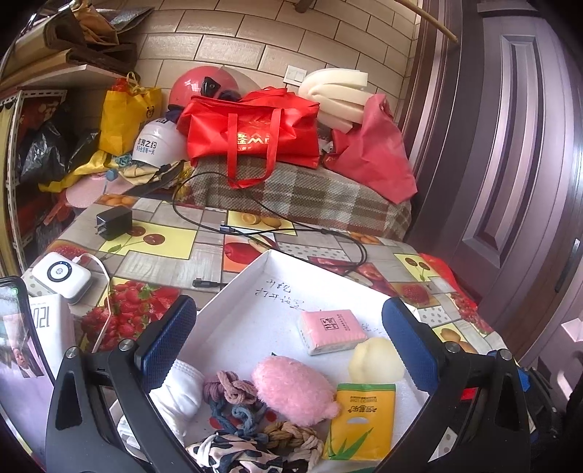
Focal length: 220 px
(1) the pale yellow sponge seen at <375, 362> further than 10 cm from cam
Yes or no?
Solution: Yes.
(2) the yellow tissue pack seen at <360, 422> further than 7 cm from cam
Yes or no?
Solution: Yes.
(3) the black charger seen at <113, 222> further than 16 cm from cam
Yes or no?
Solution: Yes.
